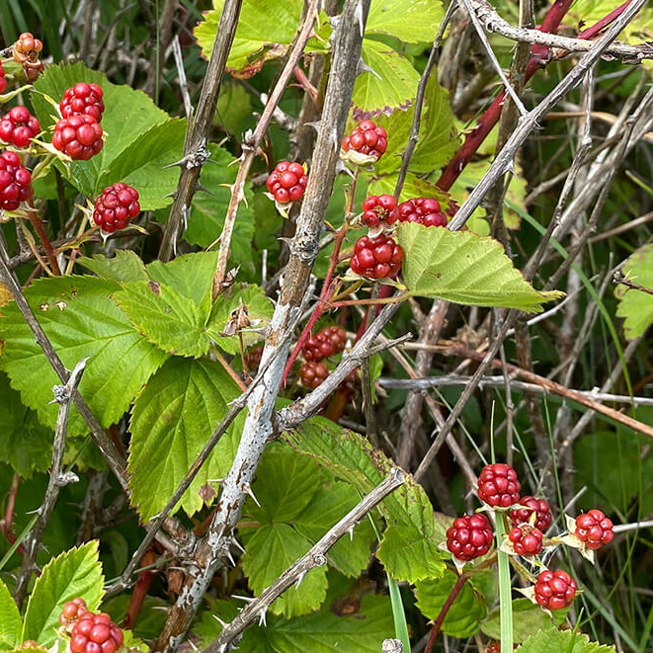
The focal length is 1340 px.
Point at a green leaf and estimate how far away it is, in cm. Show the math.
Pixel: (464, 270)
Endpoints: (399, 242), (559, 297)
Apparent size = √((559 − 399)² + (297 − 242)²) = 169 px
Real size ≈ 4.4 cm
Depth = focal length × real size / apparent size = 1340 × 4.4 / 169 = 34.9 cm
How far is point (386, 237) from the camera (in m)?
0.35
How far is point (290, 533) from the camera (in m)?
0.43
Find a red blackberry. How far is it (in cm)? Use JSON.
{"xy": [3, 182], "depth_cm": 36.4}
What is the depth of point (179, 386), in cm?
40.5
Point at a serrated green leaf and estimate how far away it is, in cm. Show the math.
Pixel: (75, 342)
Endpoints: (6, 306), (140, 387)
Apparent size = √((140 − 6)² + (387 − 306)²) = 157 px
Real size ≈ 4.8 cm
Depth = focal length × real size / apparent size = 1340 × 4.8 / 157 = 41.0 cm
